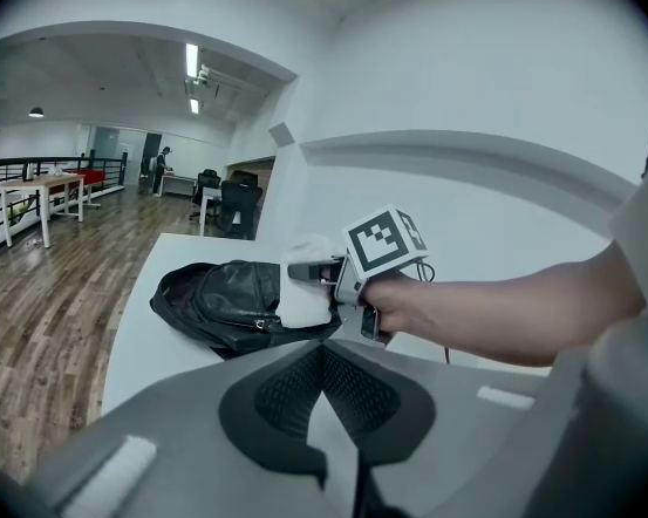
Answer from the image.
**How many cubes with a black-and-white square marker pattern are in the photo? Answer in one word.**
One

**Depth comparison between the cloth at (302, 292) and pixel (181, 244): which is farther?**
Pixel (181, 244).

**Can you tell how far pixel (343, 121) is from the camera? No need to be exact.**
965 millimetres.

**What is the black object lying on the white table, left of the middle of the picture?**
A black backpack

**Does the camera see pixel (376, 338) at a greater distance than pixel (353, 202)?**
Nope.

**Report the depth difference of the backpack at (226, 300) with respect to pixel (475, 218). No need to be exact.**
-307 millimetres.

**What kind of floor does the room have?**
The room has a brown wood-plank floor.

